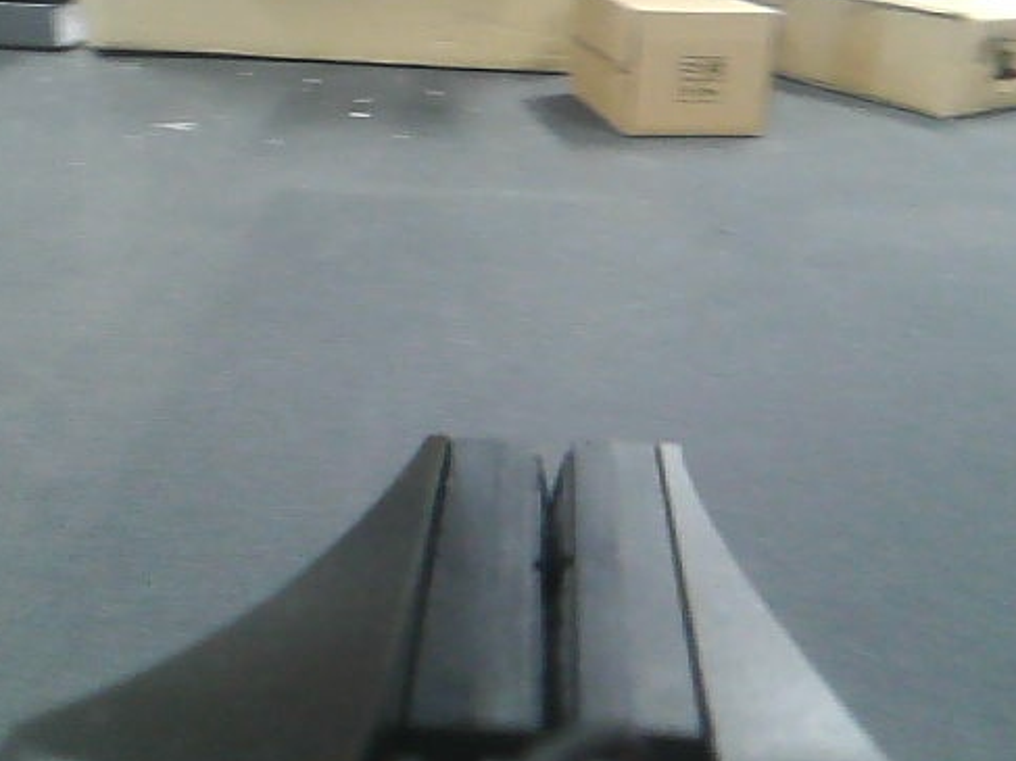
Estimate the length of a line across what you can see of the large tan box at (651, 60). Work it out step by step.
True size ≈ 16.0 cm
Edges: (572, 57), (766, 65)
Size in pixels = √((766 - 572)² + (65 - 57)²) = 194 px
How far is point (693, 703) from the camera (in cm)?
7.8
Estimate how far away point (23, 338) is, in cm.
43.3
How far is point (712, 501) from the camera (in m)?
0.356
